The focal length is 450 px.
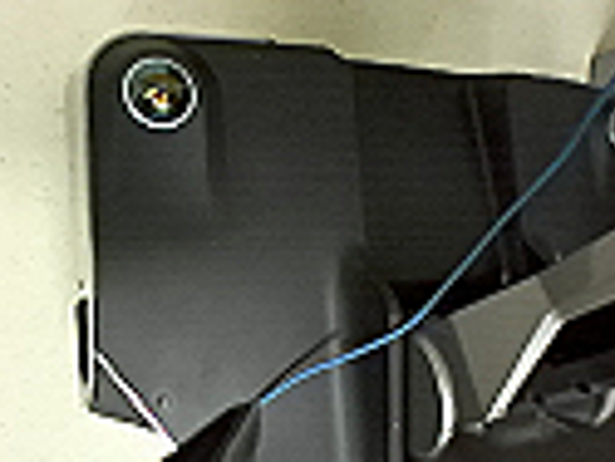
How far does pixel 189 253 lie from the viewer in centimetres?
35.3

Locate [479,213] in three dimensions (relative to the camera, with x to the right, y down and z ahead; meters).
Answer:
(0.193, -0.019, 0.496)

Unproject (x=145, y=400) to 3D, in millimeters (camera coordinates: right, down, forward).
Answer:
(-120, 126, 334)

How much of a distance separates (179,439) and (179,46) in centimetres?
30.2

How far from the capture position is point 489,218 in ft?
1.639

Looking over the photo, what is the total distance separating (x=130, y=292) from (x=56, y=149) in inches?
13.32

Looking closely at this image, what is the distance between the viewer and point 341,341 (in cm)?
37.2

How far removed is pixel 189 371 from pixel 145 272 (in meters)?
0.082

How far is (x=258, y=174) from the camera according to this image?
0.373 m

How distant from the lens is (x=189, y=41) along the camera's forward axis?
0.361 m

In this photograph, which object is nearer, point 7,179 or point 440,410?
point 440,410

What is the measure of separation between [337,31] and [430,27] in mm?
183

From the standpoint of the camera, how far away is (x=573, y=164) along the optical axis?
1.678ft

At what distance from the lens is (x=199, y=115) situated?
36.0 centimetres

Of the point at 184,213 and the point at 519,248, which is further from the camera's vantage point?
the point at 519,248

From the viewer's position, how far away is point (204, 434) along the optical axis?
0.110 metres

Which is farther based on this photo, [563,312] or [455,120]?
[455,120]
